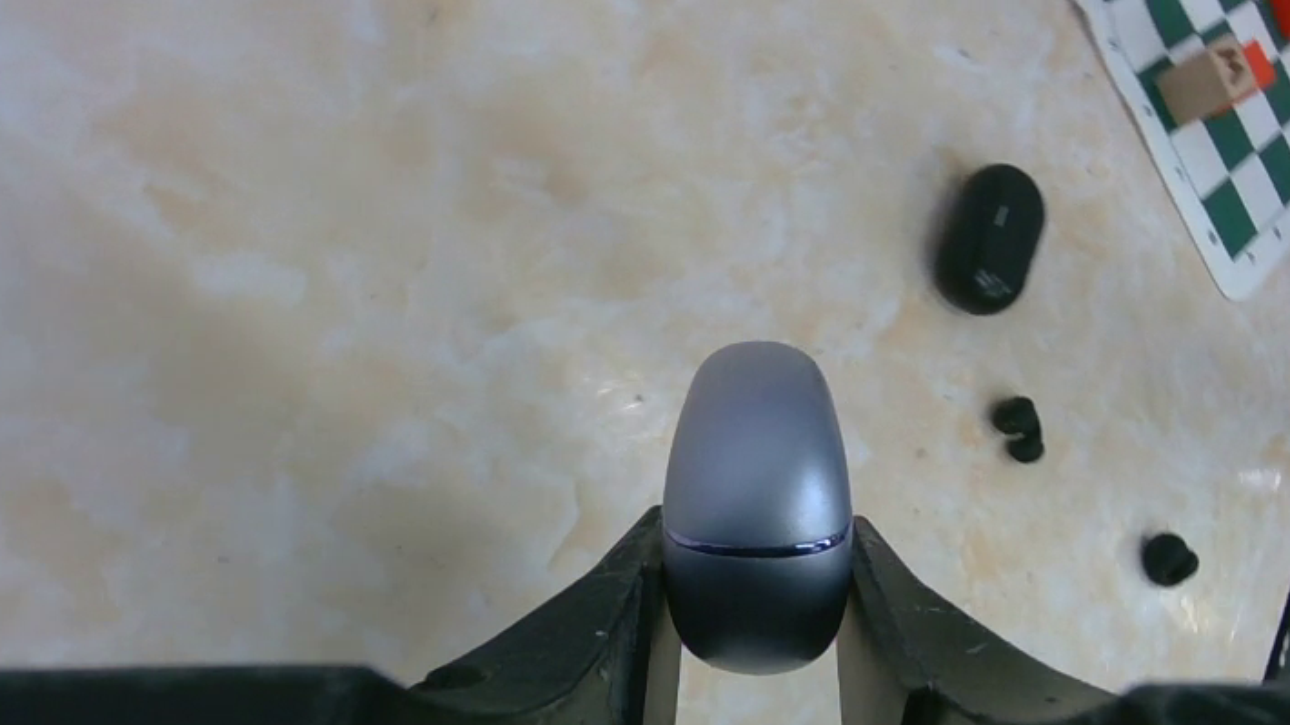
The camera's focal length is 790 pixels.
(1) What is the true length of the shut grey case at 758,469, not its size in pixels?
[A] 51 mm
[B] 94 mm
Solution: A
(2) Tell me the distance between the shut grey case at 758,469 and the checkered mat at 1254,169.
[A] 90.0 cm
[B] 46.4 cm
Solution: B
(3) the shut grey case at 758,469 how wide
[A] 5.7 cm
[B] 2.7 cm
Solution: B
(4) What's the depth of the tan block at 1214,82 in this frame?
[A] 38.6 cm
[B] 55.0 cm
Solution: A
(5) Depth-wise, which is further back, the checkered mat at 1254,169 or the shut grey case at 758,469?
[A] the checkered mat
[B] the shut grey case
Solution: A
